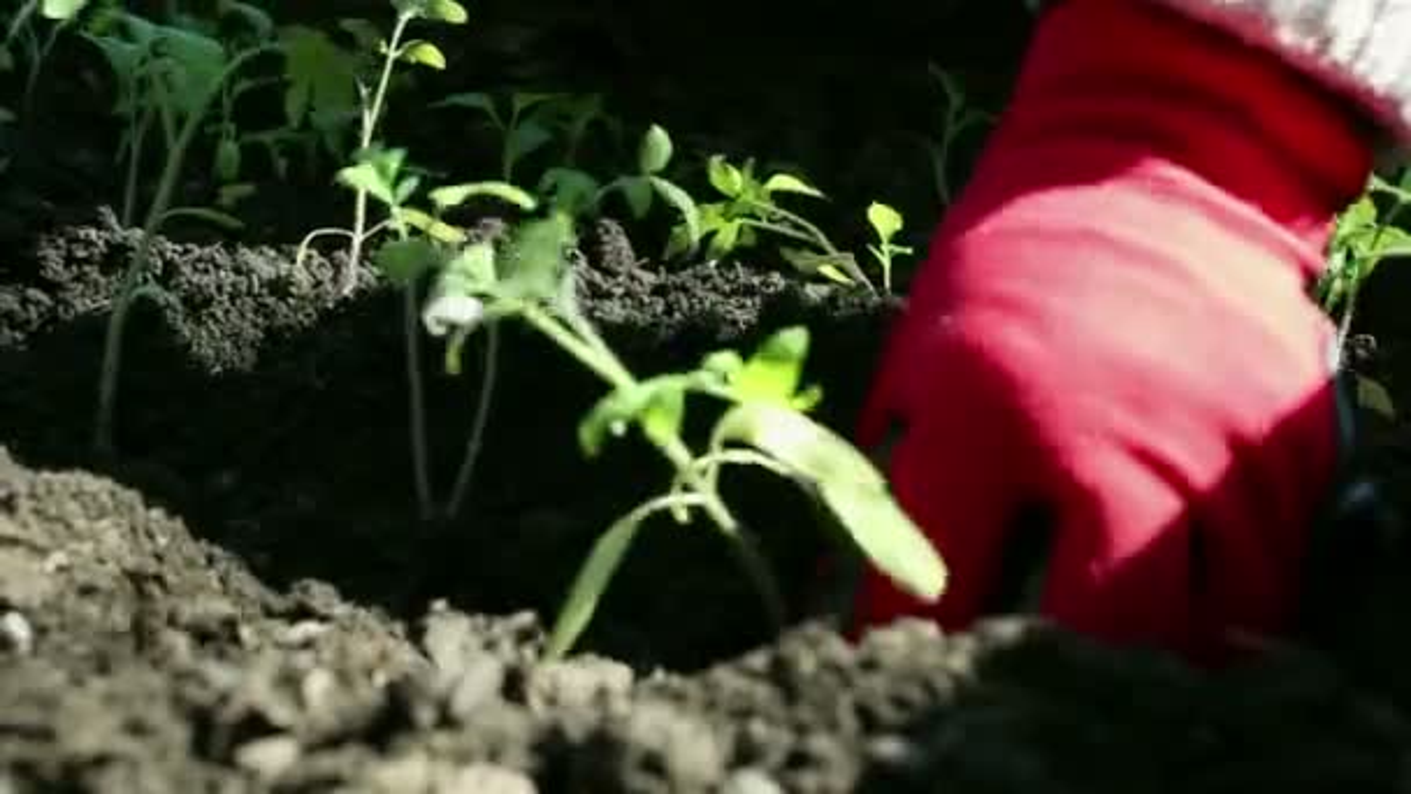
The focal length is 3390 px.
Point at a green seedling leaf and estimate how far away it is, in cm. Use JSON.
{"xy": [843, 491], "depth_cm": 67.1}
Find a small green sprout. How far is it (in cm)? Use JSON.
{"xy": [664, 409], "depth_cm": 66.5}
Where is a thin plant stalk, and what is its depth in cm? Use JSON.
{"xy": [145, 258], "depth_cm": 84.8}
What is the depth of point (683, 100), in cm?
110.8
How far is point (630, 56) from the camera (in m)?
1.130
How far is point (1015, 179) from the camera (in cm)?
73.1
